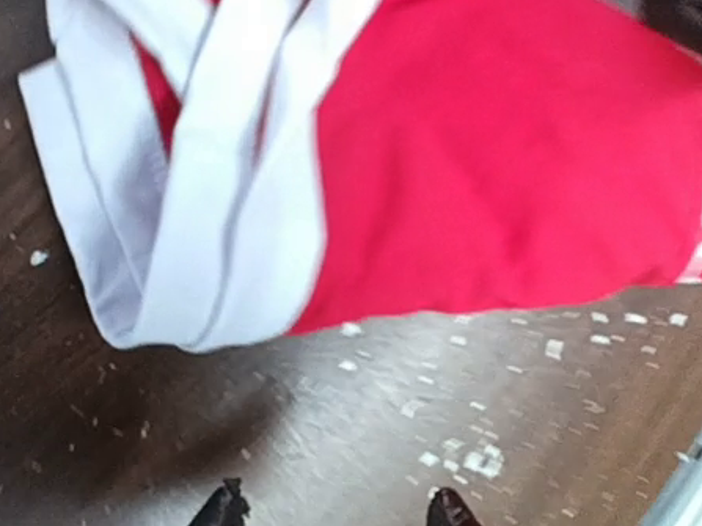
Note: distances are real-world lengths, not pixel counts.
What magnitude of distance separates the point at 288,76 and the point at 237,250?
0.131ft

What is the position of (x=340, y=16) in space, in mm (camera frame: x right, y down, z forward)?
(-2, -54, 108)

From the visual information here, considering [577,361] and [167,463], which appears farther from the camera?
[577,361]

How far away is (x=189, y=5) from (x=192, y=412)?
0.096 meters

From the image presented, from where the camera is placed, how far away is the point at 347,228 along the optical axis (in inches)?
4.95

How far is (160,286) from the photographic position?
95 mm

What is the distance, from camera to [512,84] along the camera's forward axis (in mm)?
134

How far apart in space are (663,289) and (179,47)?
200mm

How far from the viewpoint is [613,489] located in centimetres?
18.6

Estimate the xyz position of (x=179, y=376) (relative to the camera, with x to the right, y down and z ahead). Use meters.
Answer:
(-0.042, 0.028, 0.124)

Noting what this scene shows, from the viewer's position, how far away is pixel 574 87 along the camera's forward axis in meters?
0.135

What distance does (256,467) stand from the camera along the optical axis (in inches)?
5.16

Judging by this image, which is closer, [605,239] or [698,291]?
[605,239]

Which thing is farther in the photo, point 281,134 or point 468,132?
point 468,132

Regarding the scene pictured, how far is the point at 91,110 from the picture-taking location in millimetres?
102

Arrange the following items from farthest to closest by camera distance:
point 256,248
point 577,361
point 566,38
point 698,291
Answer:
point 698,291
point 577,361
point 566,38
point 256,248

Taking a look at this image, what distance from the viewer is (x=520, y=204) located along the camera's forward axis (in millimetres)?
139

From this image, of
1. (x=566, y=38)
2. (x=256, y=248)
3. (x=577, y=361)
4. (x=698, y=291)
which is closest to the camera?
(x=256, y=248)

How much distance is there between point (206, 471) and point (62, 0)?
11.9 centimetres

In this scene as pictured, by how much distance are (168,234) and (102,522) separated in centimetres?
8.0

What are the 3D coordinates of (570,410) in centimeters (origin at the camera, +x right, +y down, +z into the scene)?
(7.9, 5.3, 17.4)

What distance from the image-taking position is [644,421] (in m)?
0.193

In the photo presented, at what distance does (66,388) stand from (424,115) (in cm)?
11.3
